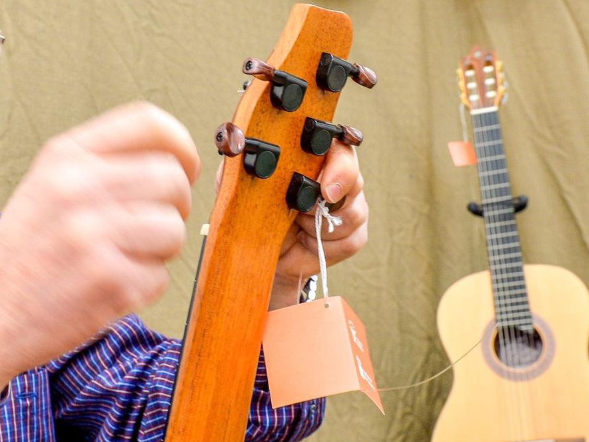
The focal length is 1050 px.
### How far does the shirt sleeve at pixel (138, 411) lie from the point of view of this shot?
0.757 meters

